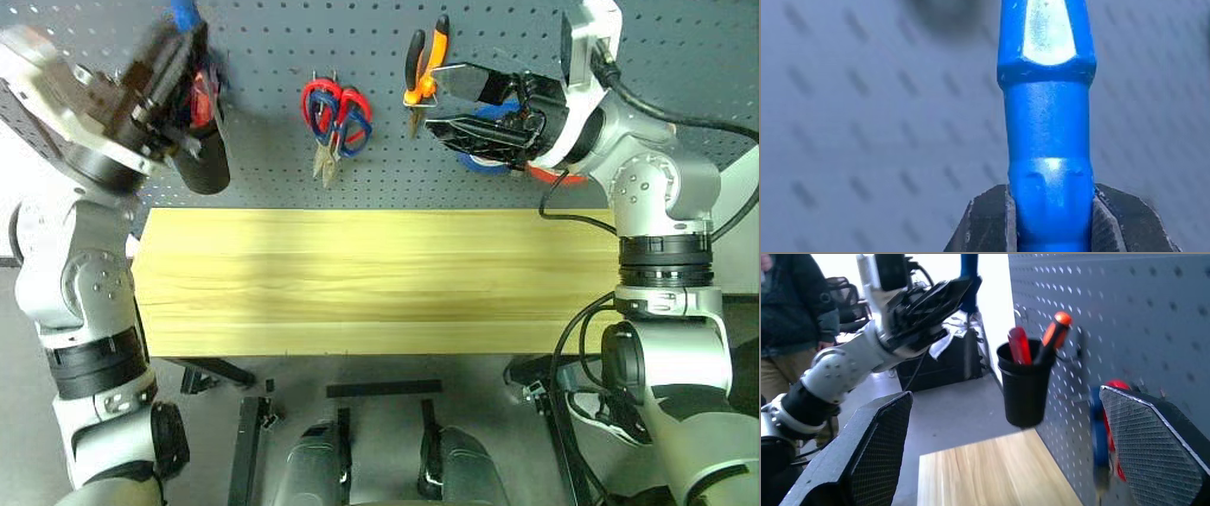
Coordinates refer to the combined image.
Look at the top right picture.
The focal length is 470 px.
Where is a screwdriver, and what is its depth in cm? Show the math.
Pixel: (1044, 109)
Edge pixels: (1010, 186), (1093, 186)
Span in pixels = 1093 − 1010 = 83 px
True span ≈ 1.7 cm
Distance = focal length × true span ÷ span in pixels = 470 × 1.7 ÷ 83 = 9.6 cm
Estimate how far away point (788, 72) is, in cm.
24.0
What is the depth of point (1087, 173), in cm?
9.8
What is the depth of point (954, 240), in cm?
7.8
